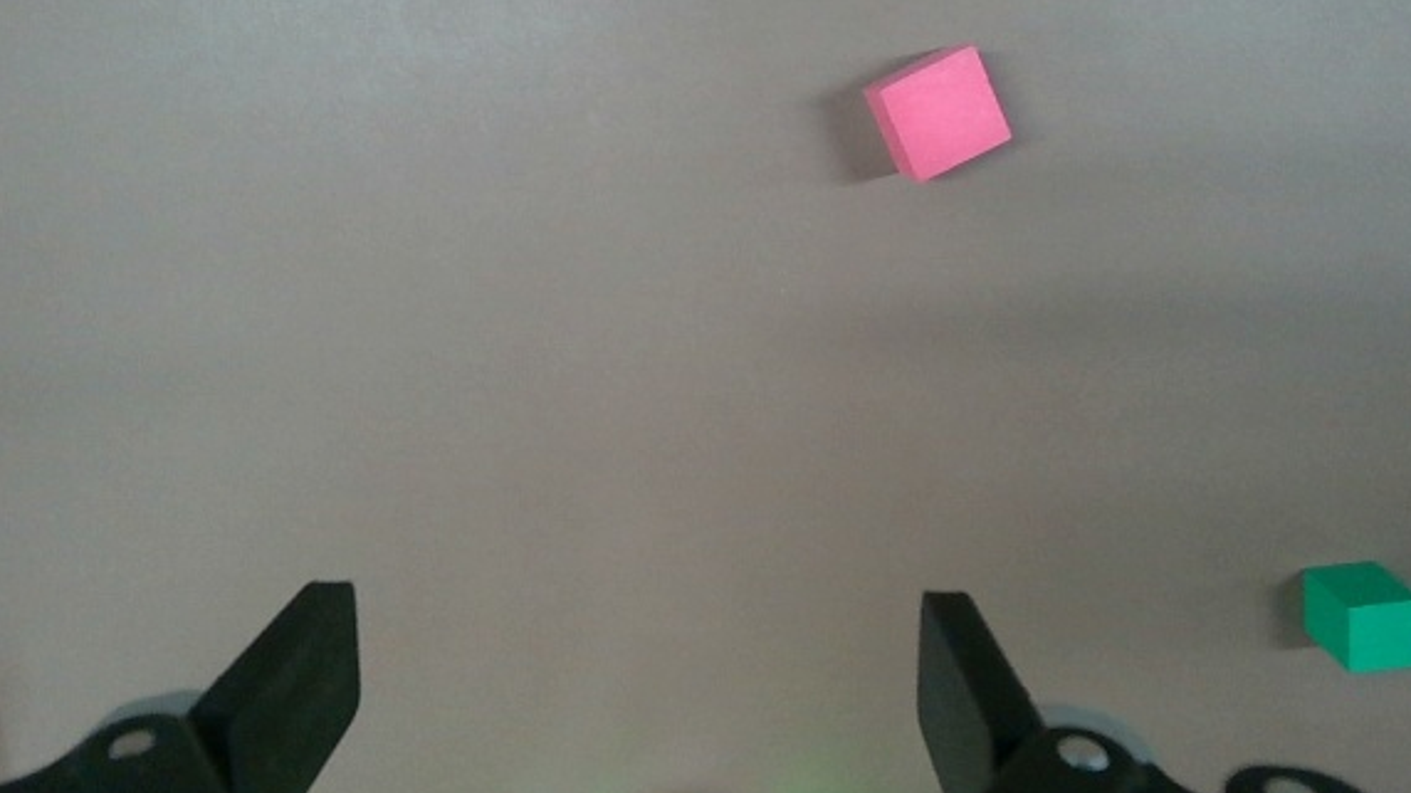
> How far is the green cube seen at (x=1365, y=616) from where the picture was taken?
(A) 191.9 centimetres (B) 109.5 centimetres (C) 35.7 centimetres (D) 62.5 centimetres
D
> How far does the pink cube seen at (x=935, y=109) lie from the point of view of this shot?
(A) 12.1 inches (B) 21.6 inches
B
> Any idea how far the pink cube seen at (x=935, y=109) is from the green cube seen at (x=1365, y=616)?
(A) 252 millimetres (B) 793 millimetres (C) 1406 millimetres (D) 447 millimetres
D
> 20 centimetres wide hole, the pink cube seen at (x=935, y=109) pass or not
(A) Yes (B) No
A
